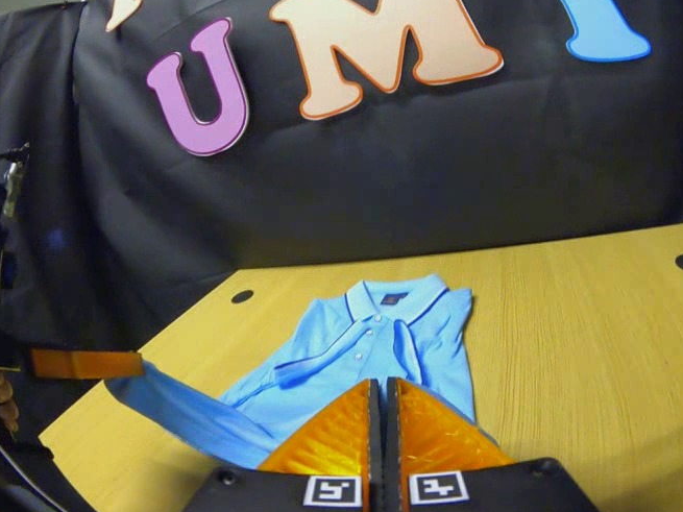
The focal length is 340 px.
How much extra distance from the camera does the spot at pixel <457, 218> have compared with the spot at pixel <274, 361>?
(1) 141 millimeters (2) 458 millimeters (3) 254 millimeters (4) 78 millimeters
1
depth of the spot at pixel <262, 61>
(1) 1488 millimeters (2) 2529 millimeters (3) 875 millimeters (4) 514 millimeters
4
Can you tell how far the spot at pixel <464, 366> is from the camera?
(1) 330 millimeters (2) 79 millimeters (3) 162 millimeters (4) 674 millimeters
1
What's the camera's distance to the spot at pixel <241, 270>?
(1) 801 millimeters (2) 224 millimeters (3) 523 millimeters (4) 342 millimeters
1
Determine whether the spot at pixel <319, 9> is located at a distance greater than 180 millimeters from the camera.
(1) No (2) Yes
2
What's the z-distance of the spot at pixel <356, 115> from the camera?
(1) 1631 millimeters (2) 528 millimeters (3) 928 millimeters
2
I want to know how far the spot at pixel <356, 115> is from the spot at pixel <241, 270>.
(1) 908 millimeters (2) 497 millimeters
2
